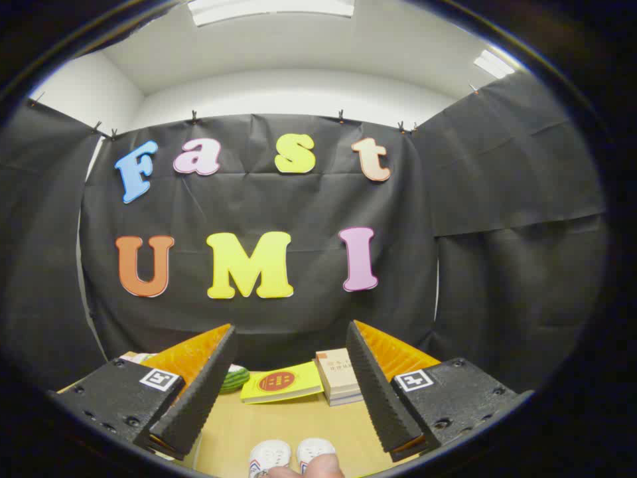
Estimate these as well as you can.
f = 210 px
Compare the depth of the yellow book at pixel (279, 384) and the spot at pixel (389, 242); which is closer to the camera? the yellow book at pixel (279, 384)
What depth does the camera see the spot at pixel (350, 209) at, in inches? 36.2 inches from the camera.
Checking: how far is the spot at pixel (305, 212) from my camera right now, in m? Around 0.870 meters.
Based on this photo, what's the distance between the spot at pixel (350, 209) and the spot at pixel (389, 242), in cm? That's roughly 24.9 centimeters.
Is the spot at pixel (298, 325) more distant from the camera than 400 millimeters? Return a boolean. true
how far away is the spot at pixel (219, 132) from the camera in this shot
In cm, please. 82.5 centimeters.
